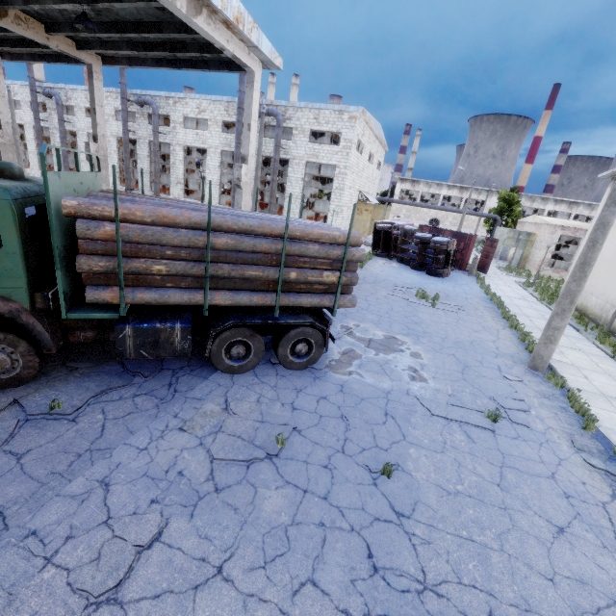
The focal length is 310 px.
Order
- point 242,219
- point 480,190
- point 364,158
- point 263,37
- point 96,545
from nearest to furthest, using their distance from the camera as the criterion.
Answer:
point 96,545, point 242,219, point 263,37, point 364,158, point 480,190

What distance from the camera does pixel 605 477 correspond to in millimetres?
6043

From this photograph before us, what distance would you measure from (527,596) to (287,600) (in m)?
3.06

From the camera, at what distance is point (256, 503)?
4480mm

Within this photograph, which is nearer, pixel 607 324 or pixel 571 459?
pixel 571 459

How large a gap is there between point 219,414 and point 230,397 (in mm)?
552

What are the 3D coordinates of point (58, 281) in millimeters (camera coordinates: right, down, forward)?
(-4216, -447, 5199)

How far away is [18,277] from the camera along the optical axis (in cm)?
518

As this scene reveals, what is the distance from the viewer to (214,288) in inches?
252

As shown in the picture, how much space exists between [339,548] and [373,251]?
25.1 m

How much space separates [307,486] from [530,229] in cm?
4033

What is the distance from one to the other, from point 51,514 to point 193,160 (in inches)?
2258

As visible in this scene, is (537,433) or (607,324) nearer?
(537,433)

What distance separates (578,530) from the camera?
192 inches

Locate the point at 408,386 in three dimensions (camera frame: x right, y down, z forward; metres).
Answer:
(2.64, 2.06, 8.07)

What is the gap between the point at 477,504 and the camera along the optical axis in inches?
198

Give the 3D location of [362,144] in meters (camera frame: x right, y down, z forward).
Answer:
(5.23, -15.68, 29.59)

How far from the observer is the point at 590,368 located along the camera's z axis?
1105cm

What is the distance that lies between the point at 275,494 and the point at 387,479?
192 cm

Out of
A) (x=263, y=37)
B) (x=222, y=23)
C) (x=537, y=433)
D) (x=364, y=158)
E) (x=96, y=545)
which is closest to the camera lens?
(x=96, y=545)

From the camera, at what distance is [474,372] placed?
935 centimetres

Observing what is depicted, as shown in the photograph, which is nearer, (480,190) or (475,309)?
(475,309)

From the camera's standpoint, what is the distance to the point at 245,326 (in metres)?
7.07
